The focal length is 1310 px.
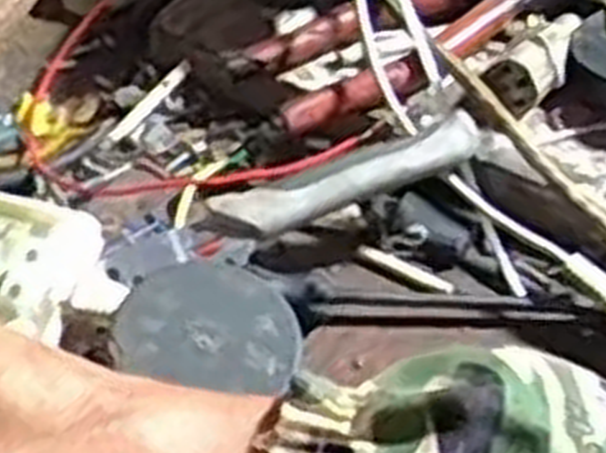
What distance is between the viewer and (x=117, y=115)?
52.6 cm

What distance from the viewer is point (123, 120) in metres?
0.523

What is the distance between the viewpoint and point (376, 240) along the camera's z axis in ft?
1.619

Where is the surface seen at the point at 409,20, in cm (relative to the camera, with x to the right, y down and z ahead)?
(4.2, -8.0, 50.6)

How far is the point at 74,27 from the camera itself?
0.570 m

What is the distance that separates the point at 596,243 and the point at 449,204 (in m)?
0.057

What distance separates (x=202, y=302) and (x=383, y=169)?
0.090 meters

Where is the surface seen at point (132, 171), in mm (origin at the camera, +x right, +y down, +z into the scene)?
(-65, -21, 512)

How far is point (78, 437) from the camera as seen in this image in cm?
28.9

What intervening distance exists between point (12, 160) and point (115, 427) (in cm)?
23.8

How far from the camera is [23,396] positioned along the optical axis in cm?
29.2

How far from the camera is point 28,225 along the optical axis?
0.447m

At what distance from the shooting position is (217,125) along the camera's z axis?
0.530 m

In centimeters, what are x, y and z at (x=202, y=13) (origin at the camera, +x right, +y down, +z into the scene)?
(-4.1, -8.8, 54.4)

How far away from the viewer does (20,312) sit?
0.426 m

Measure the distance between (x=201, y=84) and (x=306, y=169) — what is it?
0.293ft
